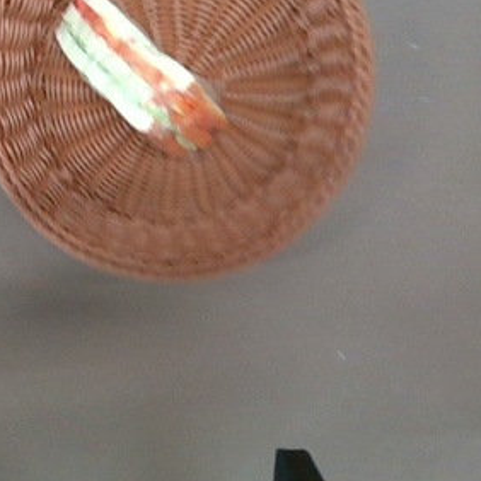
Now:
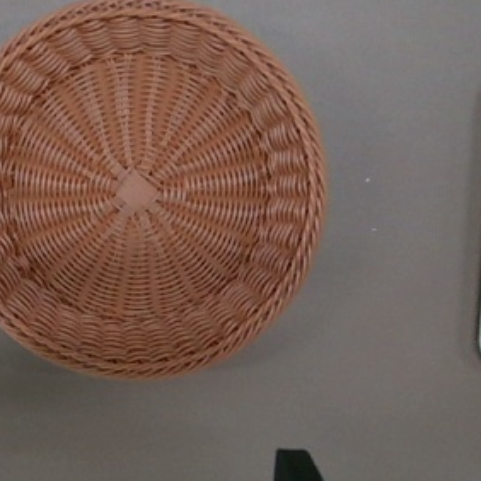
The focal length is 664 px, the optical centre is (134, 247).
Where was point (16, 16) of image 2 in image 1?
out of view
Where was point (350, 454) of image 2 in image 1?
[413, 331]
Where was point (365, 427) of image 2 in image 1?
[427, 302]
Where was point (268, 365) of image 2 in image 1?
[324, 252]
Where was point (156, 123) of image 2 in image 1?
[185, 13]
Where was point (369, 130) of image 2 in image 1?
out of view
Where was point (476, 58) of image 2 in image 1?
out of view
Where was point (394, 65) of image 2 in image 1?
out of view
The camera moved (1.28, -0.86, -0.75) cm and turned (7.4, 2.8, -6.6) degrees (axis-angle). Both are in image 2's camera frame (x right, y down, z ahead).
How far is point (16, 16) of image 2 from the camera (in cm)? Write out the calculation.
Same point in image 1: out of view, so can't triangulate
Depth by eye ≈ 53.3 cm
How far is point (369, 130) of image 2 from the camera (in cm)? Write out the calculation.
Same point in image 1: out of view, so can't triangulate
Depth by eye ≈ 54.9 cm
